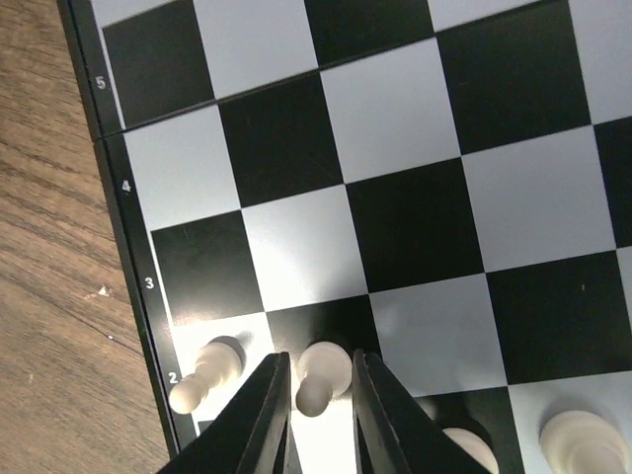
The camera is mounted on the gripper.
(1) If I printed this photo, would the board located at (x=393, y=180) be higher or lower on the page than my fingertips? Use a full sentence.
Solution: The board located at (x=393, y=180) is higher in the photo.
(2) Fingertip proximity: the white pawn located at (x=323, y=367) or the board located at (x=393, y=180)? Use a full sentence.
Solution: Between the white pawn located at (x=323, y=367) and the board, the end effector is closest to the white pawn.
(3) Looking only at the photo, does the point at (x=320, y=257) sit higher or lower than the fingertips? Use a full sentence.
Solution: In the photo, the point at (x=320, y=257) appears higher than the fingertips.
